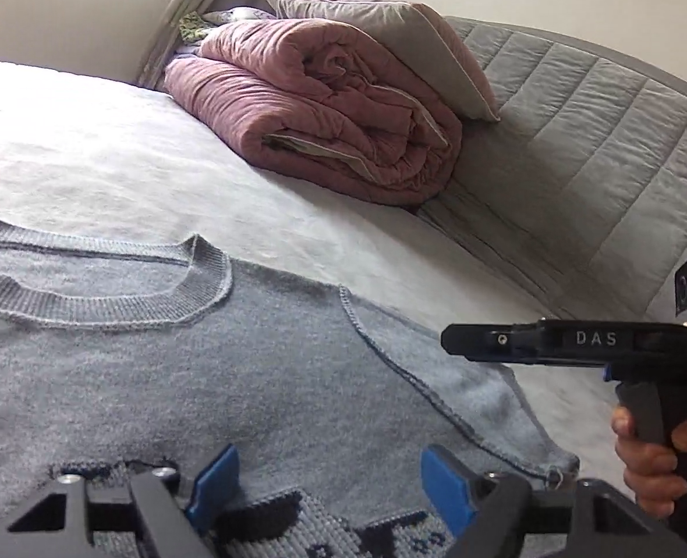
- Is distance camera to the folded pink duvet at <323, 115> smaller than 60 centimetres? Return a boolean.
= false
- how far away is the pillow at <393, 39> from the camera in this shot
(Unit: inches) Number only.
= 30.2
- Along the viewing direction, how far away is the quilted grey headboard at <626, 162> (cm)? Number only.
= 76.1
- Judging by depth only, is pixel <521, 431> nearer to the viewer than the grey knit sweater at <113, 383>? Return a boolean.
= false
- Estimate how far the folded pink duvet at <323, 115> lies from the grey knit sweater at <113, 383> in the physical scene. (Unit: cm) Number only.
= 69.3
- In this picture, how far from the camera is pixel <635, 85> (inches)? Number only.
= 31.2
